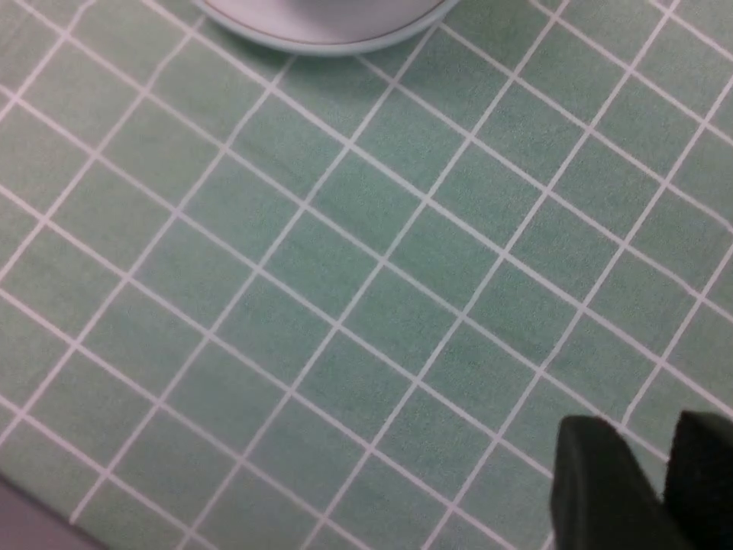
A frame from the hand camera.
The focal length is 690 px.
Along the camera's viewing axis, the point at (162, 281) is 342 millimetres out.
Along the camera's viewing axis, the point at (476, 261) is 350 millimetres out.
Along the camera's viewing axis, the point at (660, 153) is 362 millimetres out.
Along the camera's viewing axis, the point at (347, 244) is 348 millimetres out.
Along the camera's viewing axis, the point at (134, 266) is 342 millimetres out.
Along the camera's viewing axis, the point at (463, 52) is 362 millimetres out.
